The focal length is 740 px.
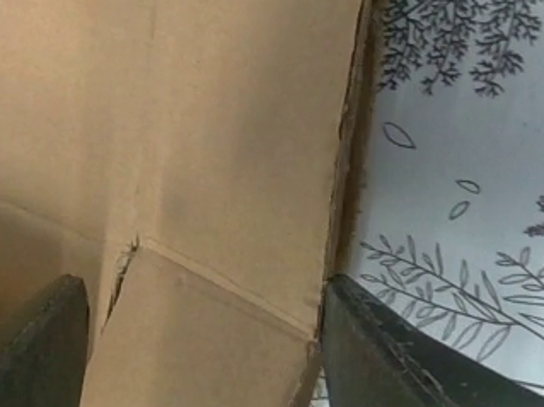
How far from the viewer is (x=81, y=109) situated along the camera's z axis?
0.609 feet

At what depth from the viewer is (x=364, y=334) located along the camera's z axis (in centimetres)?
10.9

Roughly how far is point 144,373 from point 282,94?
7.1 cm

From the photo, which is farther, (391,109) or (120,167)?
(120,167)

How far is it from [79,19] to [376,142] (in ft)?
0.26

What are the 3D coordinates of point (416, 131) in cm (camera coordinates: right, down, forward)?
(3.0, -1.5, 15.6)

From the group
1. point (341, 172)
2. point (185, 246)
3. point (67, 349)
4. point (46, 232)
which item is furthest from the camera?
point (46, 232)

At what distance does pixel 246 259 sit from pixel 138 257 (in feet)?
0.10

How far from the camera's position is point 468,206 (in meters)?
0.15

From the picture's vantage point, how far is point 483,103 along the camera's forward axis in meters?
0.15

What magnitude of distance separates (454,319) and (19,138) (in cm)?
12.4

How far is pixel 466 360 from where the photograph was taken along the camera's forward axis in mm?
98

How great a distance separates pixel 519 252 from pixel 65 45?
0.12 m

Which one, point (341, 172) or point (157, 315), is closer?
point (341, 172)

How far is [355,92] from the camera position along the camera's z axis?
14.6 cm

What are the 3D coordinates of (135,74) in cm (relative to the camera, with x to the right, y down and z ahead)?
(-3.3, -3.1, 17.3)

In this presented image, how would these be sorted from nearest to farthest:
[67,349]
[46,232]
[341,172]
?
[67,349]
[341,172]
[46,232]

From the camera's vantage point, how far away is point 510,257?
0.494 feet

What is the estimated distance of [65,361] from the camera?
0.400 feet

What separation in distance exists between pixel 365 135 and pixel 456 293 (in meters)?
0.04

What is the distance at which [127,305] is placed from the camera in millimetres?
175

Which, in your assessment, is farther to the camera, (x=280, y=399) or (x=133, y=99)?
(x=133, y=99)

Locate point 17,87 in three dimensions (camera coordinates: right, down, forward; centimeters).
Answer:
(-7.0, -3.2, 19.7)
